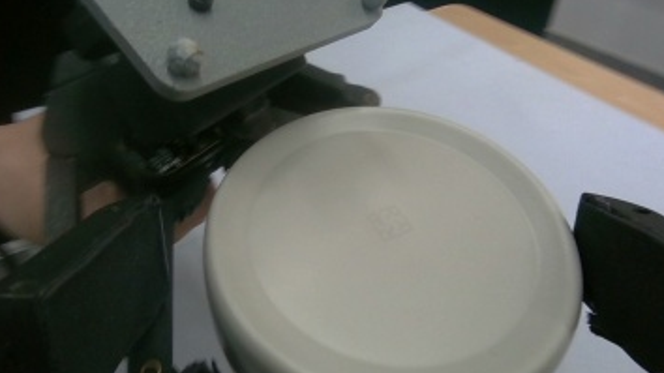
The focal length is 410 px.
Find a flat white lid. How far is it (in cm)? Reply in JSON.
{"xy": [391, 248], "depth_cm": 7.7}
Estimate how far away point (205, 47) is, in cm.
7.6
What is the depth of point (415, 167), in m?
0.09
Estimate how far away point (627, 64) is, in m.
1.61
